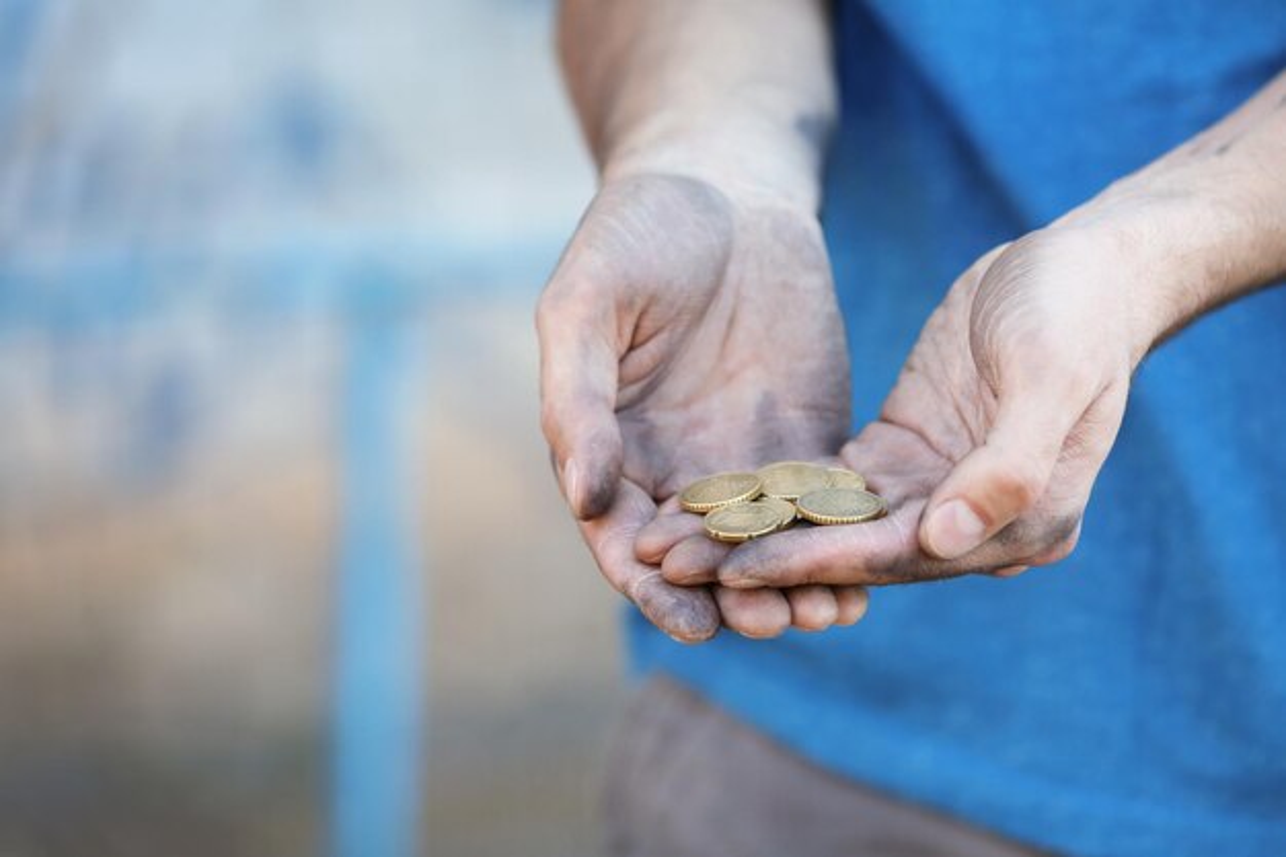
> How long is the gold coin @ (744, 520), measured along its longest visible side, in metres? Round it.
~0.02m
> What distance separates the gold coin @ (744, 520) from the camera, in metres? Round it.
~0.61m
